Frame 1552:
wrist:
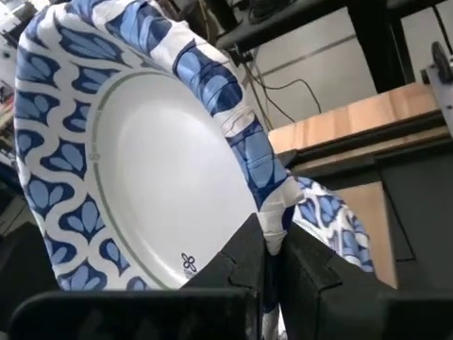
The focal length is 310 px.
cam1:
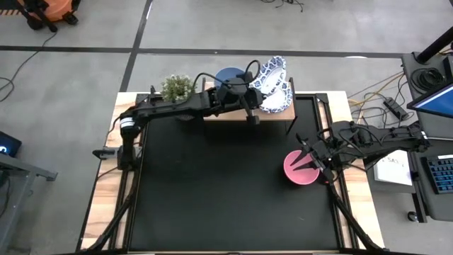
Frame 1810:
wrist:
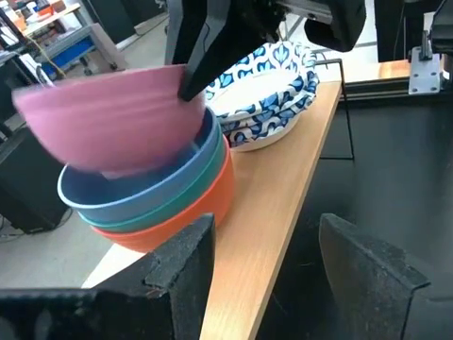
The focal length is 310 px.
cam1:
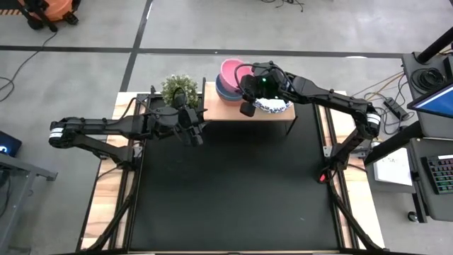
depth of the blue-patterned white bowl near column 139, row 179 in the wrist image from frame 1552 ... 7.1 inches
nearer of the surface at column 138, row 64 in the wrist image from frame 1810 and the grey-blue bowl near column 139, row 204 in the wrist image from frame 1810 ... The grey-blue bowl near column 139, row 204 in the wrist image from frame 1810
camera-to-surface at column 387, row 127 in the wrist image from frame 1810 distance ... 21.0 inches
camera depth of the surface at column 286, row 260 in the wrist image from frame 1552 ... 3.2 inches
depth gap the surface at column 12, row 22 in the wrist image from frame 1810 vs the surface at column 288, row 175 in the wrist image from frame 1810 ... 87.3 inches
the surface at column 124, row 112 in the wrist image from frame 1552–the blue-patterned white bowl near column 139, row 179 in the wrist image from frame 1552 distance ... 1.5 inches
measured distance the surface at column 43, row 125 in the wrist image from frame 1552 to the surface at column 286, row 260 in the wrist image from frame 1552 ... 5.9 inches
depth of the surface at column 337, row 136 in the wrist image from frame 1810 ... 22.3 inches
